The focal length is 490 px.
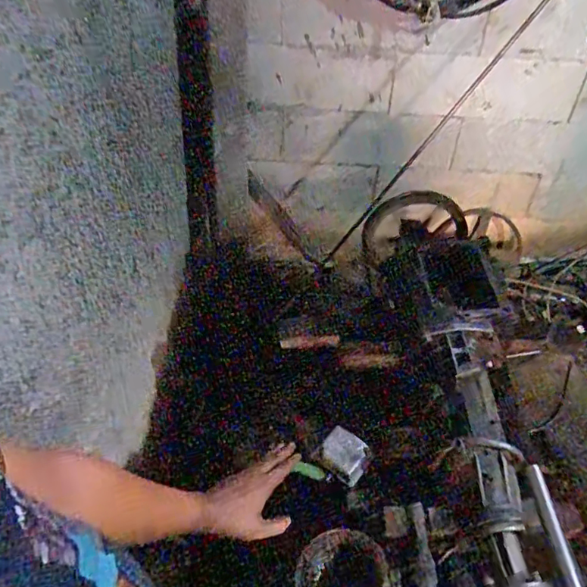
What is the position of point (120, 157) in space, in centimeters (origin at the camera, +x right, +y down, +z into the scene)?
(-29.3, -23.4, 86.6)

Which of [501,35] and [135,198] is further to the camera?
[501,35]

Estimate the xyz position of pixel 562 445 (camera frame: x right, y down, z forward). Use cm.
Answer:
(82.5, 46.6, 145.9)

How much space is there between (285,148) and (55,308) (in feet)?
3.224

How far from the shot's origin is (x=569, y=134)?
1.529 meters

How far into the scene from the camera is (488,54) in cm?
133.0

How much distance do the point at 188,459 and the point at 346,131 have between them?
3.583 ft

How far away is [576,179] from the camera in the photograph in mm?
1636

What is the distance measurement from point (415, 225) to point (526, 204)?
91.5 centimetres

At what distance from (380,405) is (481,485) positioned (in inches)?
8.23

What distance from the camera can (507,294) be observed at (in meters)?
1.876

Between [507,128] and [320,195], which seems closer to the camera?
[507,128]

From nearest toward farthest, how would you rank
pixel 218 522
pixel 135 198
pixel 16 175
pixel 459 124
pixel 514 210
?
pixel 218 522 → pixel 16 175 → pixel 135 198 → pixel 459 124 → pixel 514 210

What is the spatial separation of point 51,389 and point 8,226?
1.047 ft

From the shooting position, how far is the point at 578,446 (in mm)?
1432

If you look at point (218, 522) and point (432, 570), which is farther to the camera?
point (432, 570)

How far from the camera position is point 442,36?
4.112ft

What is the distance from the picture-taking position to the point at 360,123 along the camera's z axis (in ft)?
5.134

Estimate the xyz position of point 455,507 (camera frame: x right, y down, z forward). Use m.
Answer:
(0.237, 0.311, 0.707)

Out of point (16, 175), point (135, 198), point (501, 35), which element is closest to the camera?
point (16, 175)

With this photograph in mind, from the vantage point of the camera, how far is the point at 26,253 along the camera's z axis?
2.739 ft

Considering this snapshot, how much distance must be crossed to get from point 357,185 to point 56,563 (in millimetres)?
1632

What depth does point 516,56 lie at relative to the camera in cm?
135.8
